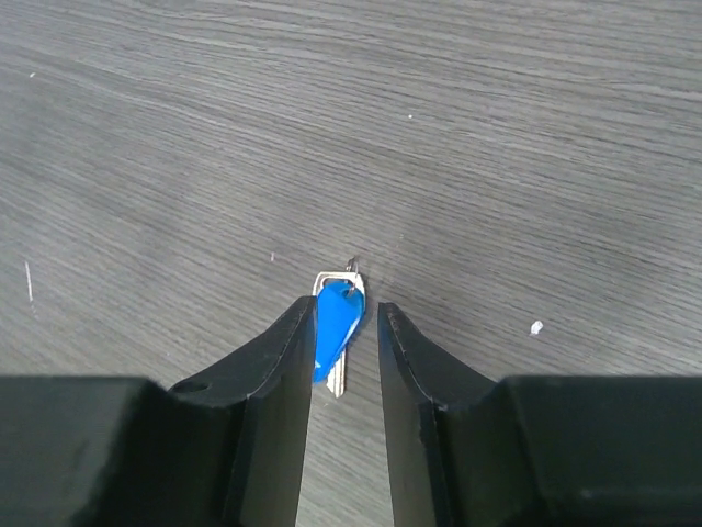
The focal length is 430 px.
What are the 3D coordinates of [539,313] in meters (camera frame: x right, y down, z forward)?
(0.067, 0.018, 0.154)

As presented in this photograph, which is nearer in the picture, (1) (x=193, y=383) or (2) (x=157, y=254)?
(1) (x=193, y=383)

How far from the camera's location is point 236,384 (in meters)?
0.078

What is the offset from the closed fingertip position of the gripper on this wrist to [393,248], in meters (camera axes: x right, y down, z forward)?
(0.019, -0.024, 0.024)

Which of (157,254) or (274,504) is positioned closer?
(274,504)

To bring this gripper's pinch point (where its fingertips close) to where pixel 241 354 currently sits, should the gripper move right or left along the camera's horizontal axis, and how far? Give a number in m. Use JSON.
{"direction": "left", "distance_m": 0.022}

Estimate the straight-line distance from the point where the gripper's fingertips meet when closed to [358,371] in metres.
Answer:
0.039

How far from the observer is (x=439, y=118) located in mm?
169

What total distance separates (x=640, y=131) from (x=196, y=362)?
20.6cm

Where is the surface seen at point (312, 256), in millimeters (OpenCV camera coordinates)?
(-18, -3, 186)

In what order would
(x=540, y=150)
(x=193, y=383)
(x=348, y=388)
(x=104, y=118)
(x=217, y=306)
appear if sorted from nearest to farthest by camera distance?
(x=193, y=383) → (x=540, y=150) → (x=348, y=388) → (x=217, y=306) → (x=104, y=118)

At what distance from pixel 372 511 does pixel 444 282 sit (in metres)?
0.097

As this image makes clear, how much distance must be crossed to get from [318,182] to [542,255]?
0.310 ft

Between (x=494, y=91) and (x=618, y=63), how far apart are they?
41mm

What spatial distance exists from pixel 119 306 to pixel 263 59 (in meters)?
0.146

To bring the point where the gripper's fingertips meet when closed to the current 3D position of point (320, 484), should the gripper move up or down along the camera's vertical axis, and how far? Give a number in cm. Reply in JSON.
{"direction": "down", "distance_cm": 7.6}

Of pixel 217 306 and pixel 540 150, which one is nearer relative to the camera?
pixel 540 150

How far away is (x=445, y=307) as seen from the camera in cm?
16.5

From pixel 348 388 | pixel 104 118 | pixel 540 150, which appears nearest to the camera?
pixel 540 150

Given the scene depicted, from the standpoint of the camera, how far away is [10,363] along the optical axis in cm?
25.5

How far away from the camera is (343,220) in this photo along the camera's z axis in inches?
7.14

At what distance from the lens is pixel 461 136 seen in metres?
0.166

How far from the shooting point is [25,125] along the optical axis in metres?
0.256

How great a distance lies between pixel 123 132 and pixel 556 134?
8.31 inches

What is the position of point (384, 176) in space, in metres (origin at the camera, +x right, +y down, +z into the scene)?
(0.013, -0.035, 0.176)

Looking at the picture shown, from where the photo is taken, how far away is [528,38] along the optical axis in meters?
0.158

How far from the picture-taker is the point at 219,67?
0.207m
